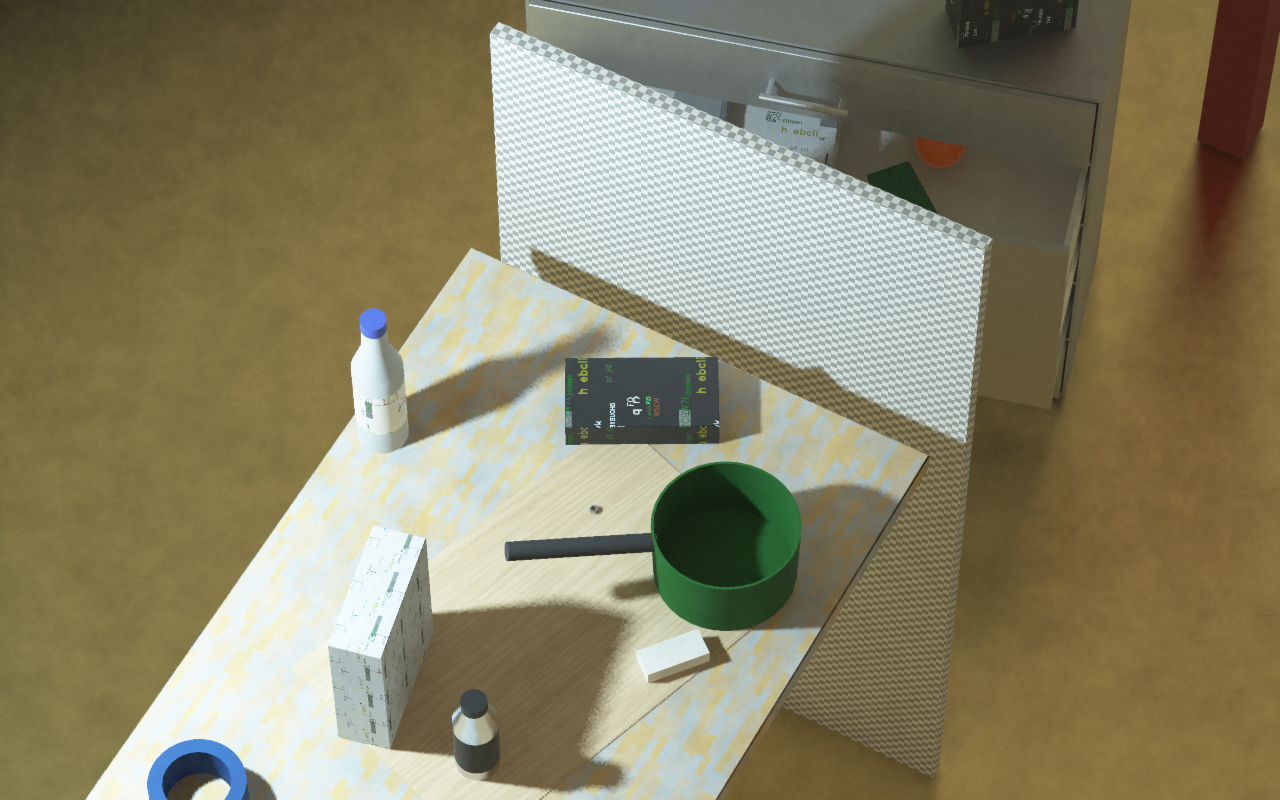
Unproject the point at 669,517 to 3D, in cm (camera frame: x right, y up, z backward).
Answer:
(3.4, -13.4, -539.3)

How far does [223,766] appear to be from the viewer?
521.5 cm

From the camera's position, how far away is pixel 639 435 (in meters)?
5.47

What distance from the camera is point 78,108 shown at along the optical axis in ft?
22.56

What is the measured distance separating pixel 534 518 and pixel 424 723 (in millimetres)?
295

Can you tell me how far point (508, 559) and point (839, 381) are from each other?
55.7 centimetres

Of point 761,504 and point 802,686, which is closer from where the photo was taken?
point 761,504

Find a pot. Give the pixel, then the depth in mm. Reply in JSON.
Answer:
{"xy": [708, 545], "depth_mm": 5407}

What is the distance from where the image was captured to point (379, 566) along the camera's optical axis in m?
5.16

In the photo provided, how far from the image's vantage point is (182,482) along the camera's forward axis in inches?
256.67

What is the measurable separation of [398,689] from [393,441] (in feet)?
1.19

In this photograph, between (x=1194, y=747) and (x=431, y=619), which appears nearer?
(x=431, y=619)

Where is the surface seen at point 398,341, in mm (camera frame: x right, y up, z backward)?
(-340, 82, -6648)

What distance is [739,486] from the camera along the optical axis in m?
5.39

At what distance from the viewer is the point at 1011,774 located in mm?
6261

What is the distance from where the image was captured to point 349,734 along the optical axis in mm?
5263

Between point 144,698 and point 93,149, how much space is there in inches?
36.32

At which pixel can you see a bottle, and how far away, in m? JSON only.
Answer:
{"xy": [476, 736], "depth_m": 5.165}

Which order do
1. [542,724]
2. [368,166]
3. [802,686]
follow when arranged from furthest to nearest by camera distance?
[368,166]
[802,686]
[542,724]
